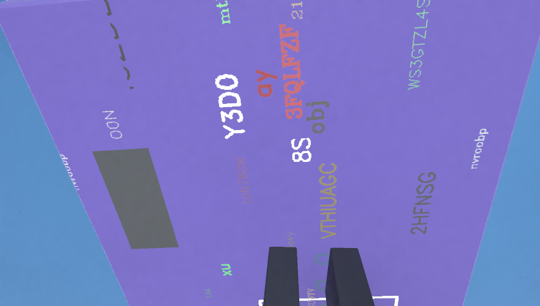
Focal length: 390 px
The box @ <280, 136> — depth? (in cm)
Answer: 11.4 cm
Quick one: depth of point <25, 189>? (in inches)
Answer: 6.8 in
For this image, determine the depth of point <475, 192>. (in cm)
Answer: 12.3 cm
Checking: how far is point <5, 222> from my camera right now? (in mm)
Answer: 186 mm
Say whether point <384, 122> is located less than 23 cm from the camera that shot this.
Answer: yes
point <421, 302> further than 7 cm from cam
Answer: yes
